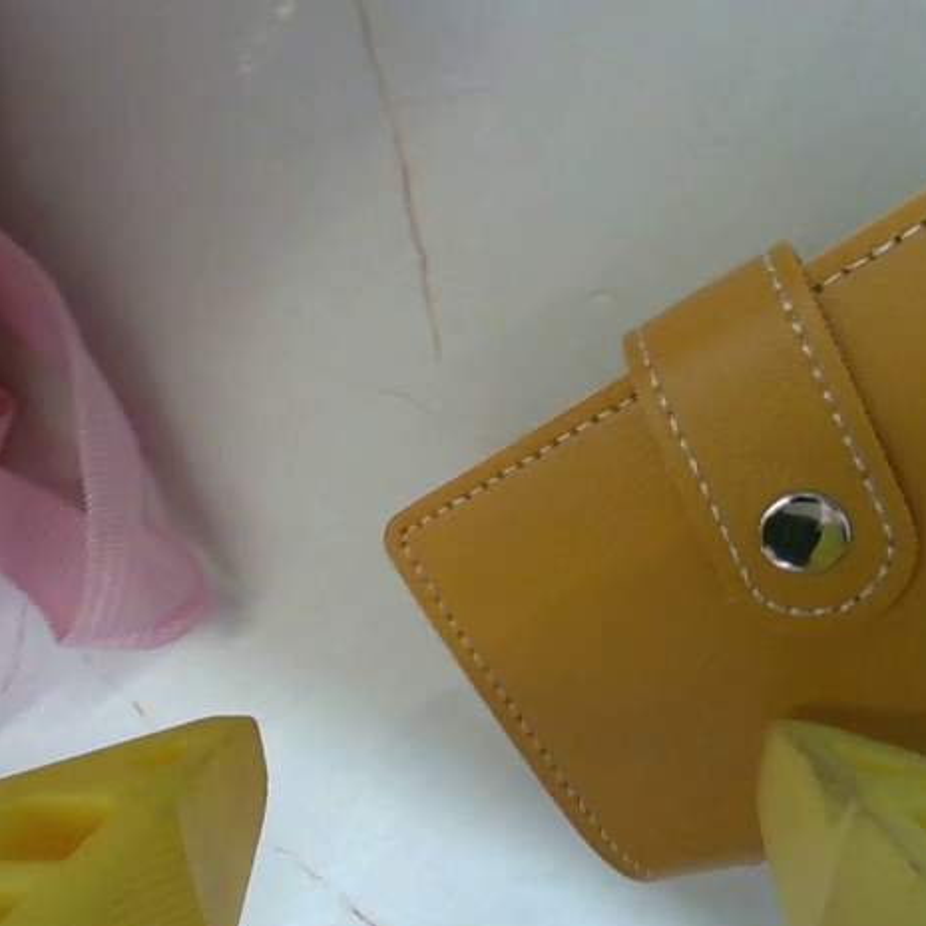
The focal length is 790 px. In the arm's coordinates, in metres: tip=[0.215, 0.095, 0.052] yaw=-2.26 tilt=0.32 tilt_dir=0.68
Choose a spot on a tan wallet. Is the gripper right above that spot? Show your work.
Tan wallet: at (588, 618)
Going straight down, the gripper lands at: (551, 674)
Offset right in the picture ≈ 0.005 m
Offset up in the picture ≈ 0.010 m
Picture right, in the arm's axes = (cos(yaw), sin(yaw)) = (cos(-2.26), sin(-2.26)) = (-0.636, -0.772)
Picture up, in the arm's axes = (-sin(yaw), cos(yaw)) = (0.772, -0.636)
Move = offset right × picture right + offset up × picture up = 0.005 × (-0.636, -0.772) + 0.010 × (0.772, -0.636) = (0.005, -0.010) m
Goal = tip + move = (0.215, 0.095) + (0.005, -0.010) = (0.220, 0.085) m
Length of the move = √(0.005² + (-0.010)²) = 0.011 m
Lined up (within 0.02 m)? 0.011 < 0.02, so yes
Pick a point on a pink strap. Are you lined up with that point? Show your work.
Pink strap: at (68, 538)
Going straight down, the gripper lands at: (551, 674)
Offset right in the picture ≈ -0.100 m
Offset up in the picture ≈ -0.001 m
Picture right, in the arm's axes = (cos(yaw), sin(yaw)) = (cos(-2.26), sin(-2.26)) = (-0.636, -0.772)
Picture up, in the arm's axes = (-sin(yaw), cos(yaw)) = (0.772, -0.636)
Move = offset right × picture right + offset up × picture up = -0.100 × (-0.636, -0.772) + (-0.001) × (0.772, -0.636) = (0.063, 0.078) m
Goal = tip + move = (0.215, 0.095) + (0.063, 0.078) = (0.278, 0.173) m
Length of the move = √(0.063² + 0.078²) = 0.100 m
Lined up (within 0.02 m)? 0.100 ≥ 0.02, so no
